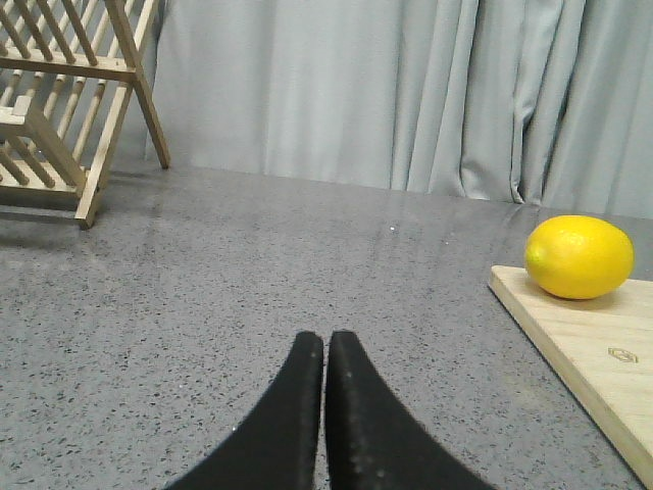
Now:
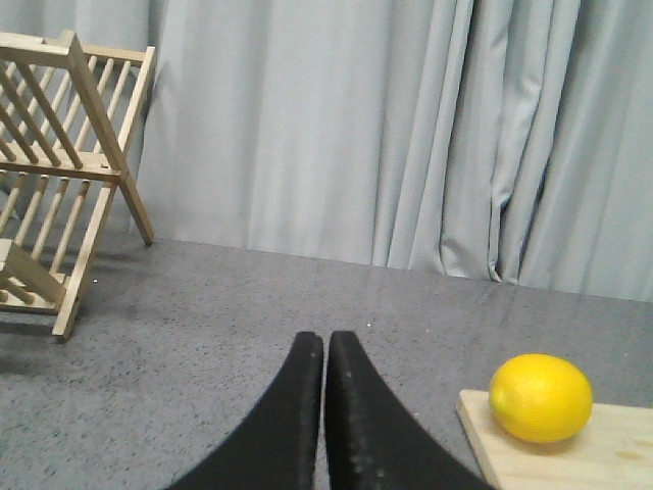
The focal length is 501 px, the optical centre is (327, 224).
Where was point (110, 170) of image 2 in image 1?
[126, 68]
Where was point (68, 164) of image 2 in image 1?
[84, 62]
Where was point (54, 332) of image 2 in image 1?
[76, 216]
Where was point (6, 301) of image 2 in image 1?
[27, 184]
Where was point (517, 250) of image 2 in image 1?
[541, 169]
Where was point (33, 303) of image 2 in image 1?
[54, 187]
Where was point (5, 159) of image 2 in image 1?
[20, 57]
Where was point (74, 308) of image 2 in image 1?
[96, 198]
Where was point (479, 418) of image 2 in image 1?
[512, 283]
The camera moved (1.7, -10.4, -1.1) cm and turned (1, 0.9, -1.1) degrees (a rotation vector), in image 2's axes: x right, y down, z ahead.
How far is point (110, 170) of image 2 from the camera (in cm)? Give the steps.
Match in image 1: (126, 68)
Lens distortion: small
With the camera's turn undone = (126, 68) rotated by (-1, -0.9, 1.1) degrees = (121, 73)
Disparity in y = 73 - 170 = -97 px
Pixels from centre = 73 - 224 = -151 px
Depth = (focal length * move down - pixels from centre * move ahead) / disparity = (501 * (-10.4) - (-151) * (-1.1)) / (-97) = (-5210.4 - 166.1) / (-97) = -5376.5 / (-97) = 55.4 cm
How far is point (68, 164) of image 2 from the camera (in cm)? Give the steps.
Match in image 1: (84, 62)
Lens distortion: small
With the camera's turn undone = (84, 62) rotated by (-1, -0.9, 1.1) degrees = (79, 66)
Disparity in y = 66 - 164 = -98 px
Pixels from centre = 66 - 224 = -158 px
Depth = (focal length * move down - pixels from centre * move ahead) / disparity = (501 * (-10.4) - (-158) * (-1.1)) / (-98) = (-5210.4 - 173.8) / (-98) = -5384.2 / (-98) = 54.9 cm
